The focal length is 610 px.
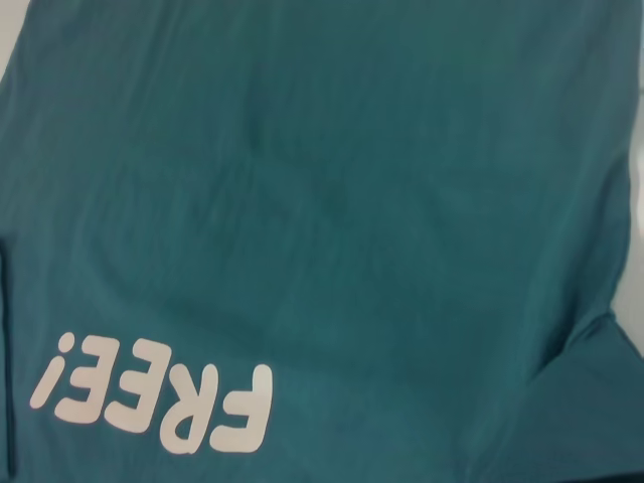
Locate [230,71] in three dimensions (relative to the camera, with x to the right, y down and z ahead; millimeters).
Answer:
(-71, -127, 450)

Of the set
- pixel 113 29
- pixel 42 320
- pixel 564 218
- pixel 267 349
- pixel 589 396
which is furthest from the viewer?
pixel 113 29

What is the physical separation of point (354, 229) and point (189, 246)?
11.5 centimetres

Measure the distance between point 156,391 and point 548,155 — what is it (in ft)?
0.85

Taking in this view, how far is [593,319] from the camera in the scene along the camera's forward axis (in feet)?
0.92

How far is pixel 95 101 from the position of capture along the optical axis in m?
0.50

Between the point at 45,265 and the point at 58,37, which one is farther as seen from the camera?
the point at 58,37

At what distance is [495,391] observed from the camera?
11.33 inches

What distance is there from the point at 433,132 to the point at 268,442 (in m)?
0.20

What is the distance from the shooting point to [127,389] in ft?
1.22

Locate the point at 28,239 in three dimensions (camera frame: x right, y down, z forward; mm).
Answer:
(-223, -3, 459)

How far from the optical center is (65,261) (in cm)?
43.6

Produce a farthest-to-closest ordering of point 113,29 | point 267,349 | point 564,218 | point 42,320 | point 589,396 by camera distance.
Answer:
point 113,29 → point 42,320 → point 267,349 → point 564,218 → point 589,396

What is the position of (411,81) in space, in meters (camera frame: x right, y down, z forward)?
(0.052, -0.103, 0.384)

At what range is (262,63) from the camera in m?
0.44

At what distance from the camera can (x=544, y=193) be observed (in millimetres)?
319

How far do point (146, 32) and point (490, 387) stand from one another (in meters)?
0.40

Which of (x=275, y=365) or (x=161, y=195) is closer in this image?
(x=275, y=365)

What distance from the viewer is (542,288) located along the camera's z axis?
29.4 centimetres

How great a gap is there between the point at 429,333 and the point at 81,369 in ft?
0.74

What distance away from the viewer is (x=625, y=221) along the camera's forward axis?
0.975 ft

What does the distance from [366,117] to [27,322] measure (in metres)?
0.27
